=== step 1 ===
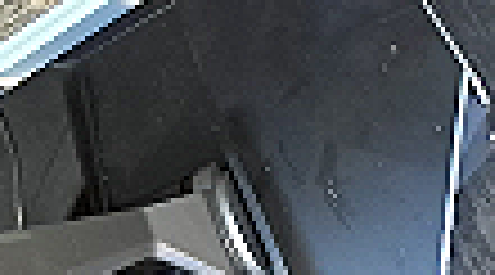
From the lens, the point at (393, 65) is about 40.4 cm away.
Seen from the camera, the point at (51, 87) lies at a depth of 51.8 cm.
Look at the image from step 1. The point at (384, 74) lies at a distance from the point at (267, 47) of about 12.4 cm.
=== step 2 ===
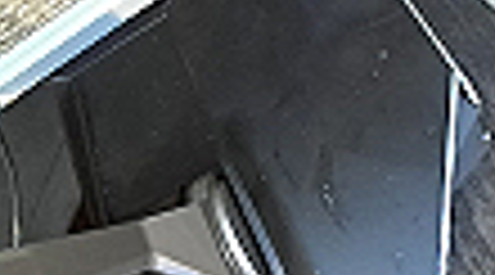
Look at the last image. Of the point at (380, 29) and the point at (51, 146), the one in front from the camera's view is the point at (380, 29).
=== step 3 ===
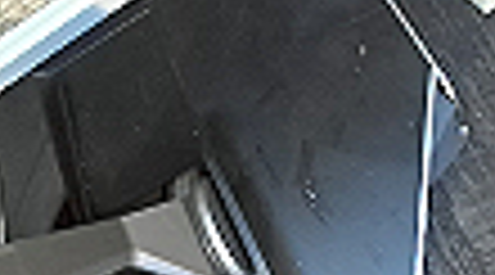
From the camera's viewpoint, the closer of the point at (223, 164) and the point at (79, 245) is the point at (79, 245).
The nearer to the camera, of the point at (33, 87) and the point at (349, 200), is the point at (349, 200).
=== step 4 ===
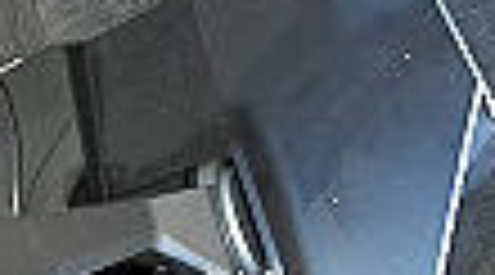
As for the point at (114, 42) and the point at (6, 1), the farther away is the point at (6, 1).
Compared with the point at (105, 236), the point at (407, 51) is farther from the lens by 20.8 cm.
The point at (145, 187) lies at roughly 46.1 cm from the camera.
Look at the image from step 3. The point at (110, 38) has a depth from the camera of 54.9 cm.
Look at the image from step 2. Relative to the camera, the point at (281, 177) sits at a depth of 41.1 cm.
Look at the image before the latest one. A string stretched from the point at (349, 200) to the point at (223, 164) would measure 13.2 cm.
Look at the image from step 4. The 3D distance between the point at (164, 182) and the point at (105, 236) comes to 26.5 cm.
